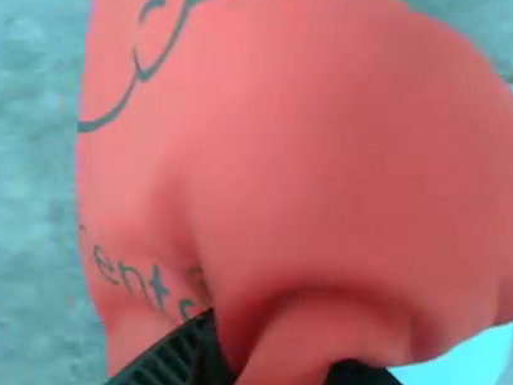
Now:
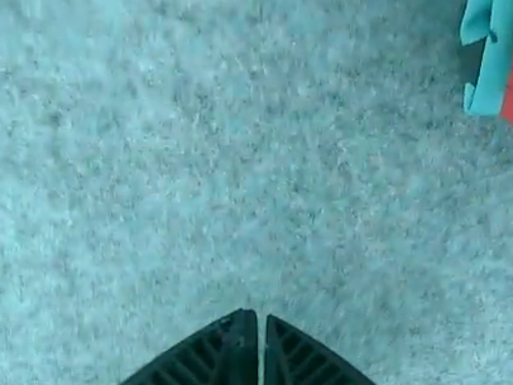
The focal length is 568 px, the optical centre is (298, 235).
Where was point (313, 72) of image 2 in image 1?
[54, 330]
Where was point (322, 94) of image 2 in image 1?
[60, 349]
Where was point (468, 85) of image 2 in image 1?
hidden
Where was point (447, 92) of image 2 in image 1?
hidden
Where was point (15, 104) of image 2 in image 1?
out of view
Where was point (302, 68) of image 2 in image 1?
[44, 326]
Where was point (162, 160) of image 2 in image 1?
out of view
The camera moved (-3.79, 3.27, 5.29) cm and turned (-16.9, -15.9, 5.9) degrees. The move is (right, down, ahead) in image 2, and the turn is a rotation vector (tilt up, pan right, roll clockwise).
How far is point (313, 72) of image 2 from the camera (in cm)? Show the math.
Match in image 1: (54, 330)
Lens distortion: small
With the camera's turn undone = (54, 330) rotated by (16.9, 15.9, -5.9) degrees = (228, 175)
Disparity in y = 175 - 72 = 103 px
Pixels from centre = 175 - 235 = -60 px
Depth = (focal length * move down - pixels from centre * move ahead) / disparity = (568 * 3.27 - (-60) * 5.29) / 103 = (1857.36 - (-317.4)) / 103 = 2174.76 / 103 = 21.1 cm
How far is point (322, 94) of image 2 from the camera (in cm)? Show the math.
Match in image 1: (60, 349)
Lens distortion: small
With the camera's turn undone = (60, 349) rotated by (16.9, 15.9, -5.9) degrees = (237, 191)
Disparity in y = 191 - 94 = 97 px
Pixels from centre = 191 - 235 = -44 px
Depth = (focal length * move down - pixels from centre * move ahead) / disparity = (568 * 3.27 - (-44) * 5.29) / 97 = (1857.36 - (-232.76)) / 97 = 2090.12 / 97 = 21.5 cm
